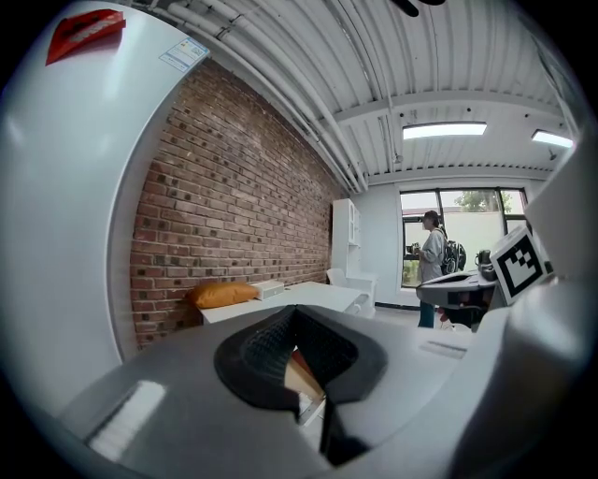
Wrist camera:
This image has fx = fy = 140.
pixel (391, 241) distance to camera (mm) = 2733
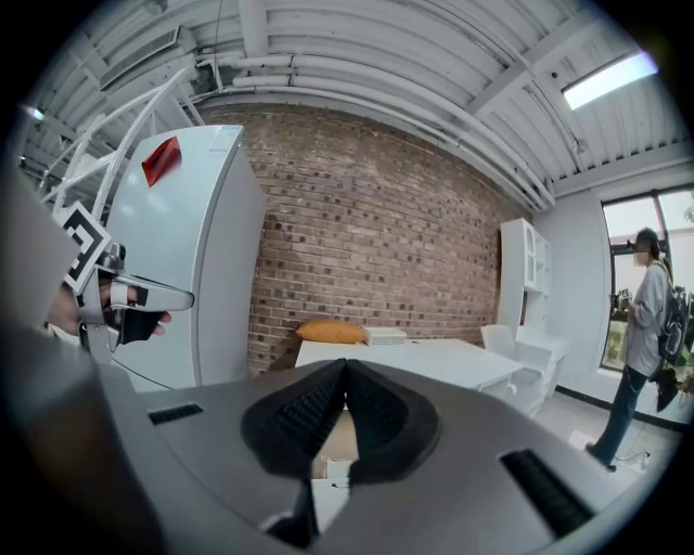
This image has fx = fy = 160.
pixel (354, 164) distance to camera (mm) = 1045
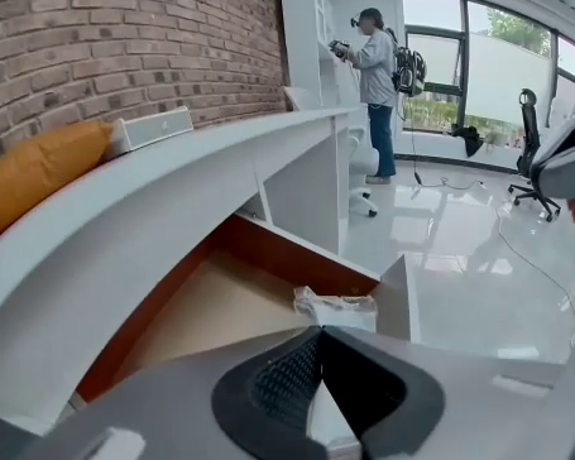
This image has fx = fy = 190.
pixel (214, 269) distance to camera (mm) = 316
